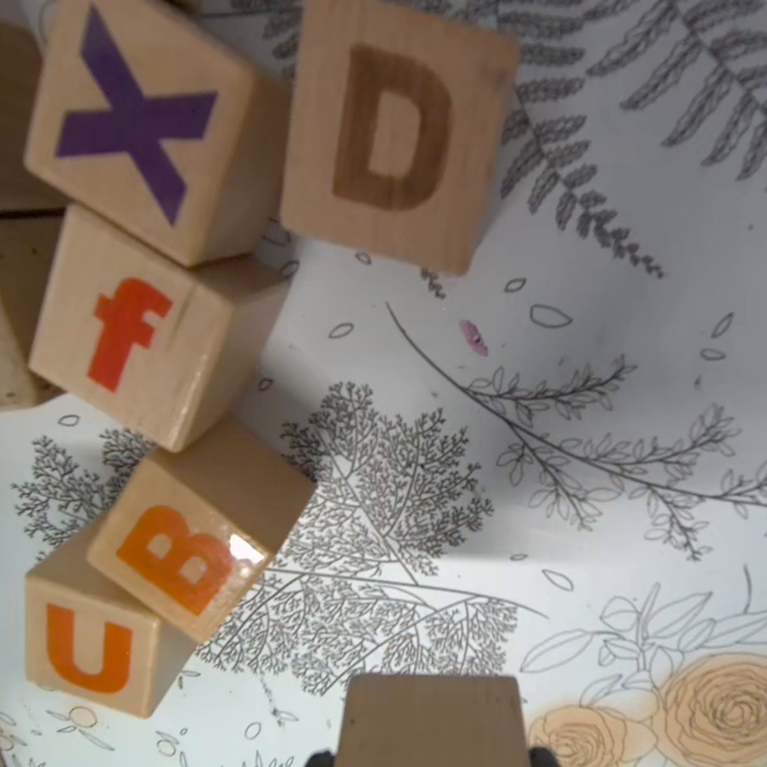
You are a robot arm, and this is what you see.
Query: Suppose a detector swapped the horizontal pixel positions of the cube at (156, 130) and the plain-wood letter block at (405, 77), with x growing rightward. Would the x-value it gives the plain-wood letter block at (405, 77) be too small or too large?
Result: too small
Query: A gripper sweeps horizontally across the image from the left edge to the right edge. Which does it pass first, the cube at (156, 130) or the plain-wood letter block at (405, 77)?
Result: the cube
